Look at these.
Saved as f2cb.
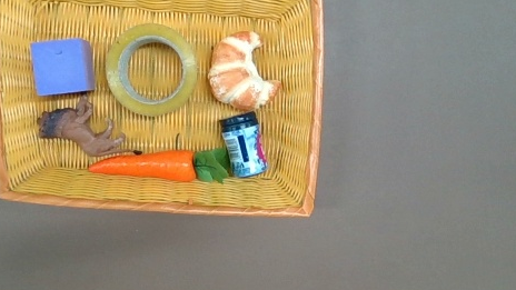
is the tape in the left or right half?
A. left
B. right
A. left
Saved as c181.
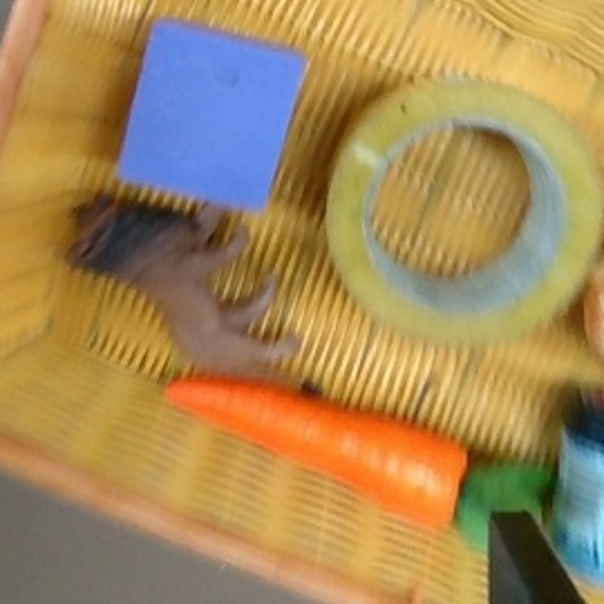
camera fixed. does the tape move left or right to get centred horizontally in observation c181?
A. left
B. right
A. left
